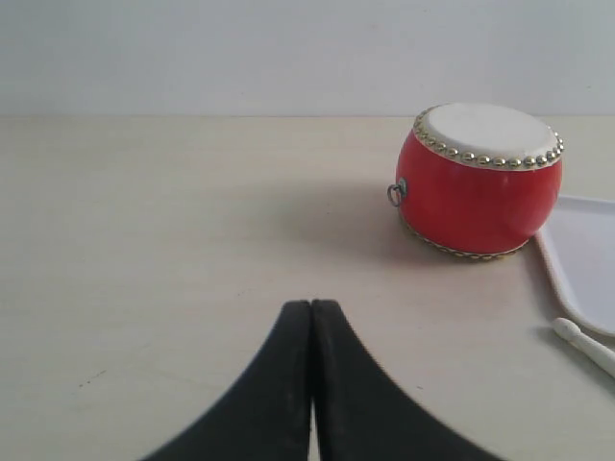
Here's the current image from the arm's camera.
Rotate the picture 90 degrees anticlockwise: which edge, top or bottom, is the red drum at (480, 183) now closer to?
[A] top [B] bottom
[A]
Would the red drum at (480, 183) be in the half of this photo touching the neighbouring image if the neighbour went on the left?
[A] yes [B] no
[B]
